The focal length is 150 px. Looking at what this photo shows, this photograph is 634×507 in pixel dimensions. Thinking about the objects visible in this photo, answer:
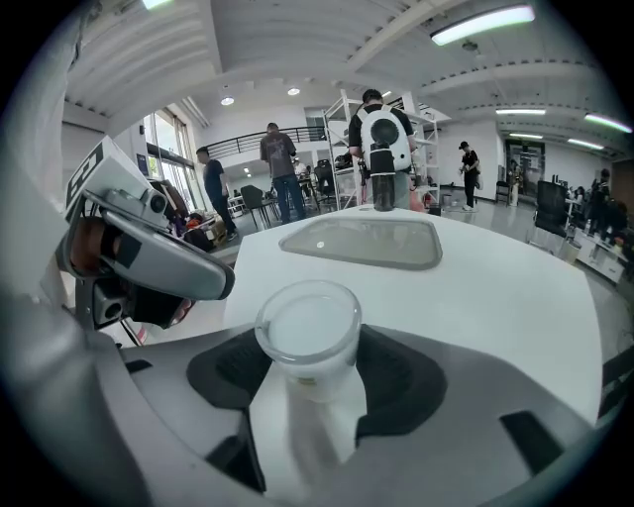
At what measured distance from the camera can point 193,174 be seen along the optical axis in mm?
4648

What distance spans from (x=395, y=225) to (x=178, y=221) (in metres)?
3.721

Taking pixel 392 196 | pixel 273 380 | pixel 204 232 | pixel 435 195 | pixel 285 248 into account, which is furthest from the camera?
pixel 435 195

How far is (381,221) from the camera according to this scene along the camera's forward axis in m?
0.425

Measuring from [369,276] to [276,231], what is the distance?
0.416m

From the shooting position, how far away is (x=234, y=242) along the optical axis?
2.321 metres

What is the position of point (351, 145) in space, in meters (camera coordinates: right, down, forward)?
(0.287, -0.887, 1.073)

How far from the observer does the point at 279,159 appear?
1.985 metres

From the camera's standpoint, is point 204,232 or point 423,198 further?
point 423,198

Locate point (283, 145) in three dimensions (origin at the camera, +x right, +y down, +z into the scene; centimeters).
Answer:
(-47.9, -156.6, 189.7)

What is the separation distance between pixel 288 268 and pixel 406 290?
0.204 m

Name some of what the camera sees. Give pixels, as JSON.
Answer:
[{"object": "cup", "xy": [310, 333]}]

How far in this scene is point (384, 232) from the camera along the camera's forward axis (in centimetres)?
35.0

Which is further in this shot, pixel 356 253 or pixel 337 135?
pixel 337 135

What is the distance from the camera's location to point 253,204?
8.258 ft

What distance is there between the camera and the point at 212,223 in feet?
7.878

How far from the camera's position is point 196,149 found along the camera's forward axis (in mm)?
4437

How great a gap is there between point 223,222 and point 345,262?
325.2 centimetres
